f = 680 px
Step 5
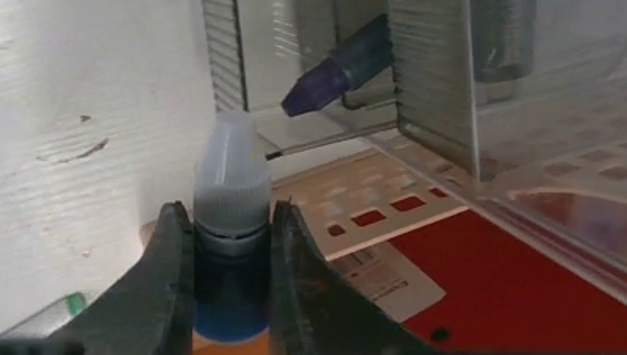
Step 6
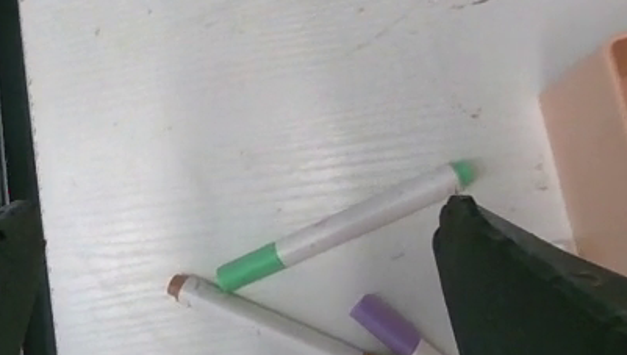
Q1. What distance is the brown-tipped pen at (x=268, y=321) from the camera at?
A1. 307 mm.

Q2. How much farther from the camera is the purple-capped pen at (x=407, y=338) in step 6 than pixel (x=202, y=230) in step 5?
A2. 178 mm.

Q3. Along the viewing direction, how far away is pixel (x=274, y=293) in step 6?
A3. 315 mm.

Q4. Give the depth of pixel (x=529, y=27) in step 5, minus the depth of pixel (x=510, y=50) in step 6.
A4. -66 mm.

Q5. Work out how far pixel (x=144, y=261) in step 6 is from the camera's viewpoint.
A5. 321 mm.

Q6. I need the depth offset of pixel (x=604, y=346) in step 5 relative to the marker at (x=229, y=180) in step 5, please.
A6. 149 mm.

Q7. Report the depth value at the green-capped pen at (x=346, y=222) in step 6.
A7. 312 mm.

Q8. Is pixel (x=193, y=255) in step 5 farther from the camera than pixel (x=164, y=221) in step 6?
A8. Nope.

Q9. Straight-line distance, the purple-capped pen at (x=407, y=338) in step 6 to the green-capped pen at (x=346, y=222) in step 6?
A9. 56 mm.

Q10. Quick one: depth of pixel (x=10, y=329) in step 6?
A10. 124 mm.

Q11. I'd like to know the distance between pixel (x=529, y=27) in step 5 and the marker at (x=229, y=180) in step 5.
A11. 161 mm.

